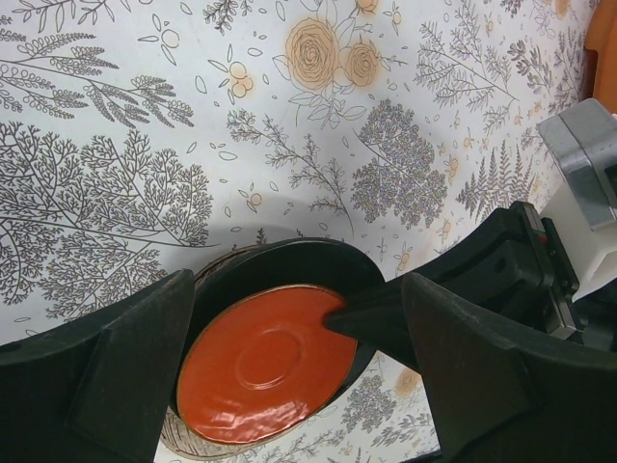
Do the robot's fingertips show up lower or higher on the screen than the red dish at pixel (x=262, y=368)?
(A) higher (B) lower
(A)
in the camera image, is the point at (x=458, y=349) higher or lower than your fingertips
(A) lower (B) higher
(A)
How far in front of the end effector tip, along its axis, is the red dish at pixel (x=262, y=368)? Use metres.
0.005m
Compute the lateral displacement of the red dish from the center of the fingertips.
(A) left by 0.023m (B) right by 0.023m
(A)
